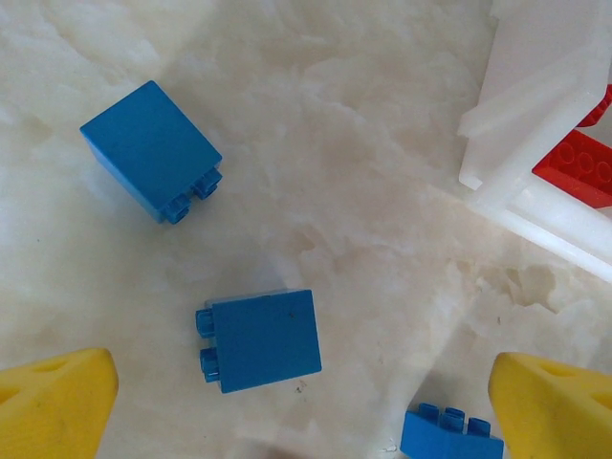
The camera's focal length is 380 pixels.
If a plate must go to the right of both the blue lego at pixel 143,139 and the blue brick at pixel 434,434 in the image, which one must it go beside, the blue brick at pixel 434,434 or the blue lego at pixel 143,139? the blue brick
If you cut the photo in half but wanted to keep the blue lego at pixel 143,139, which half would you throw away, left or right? right
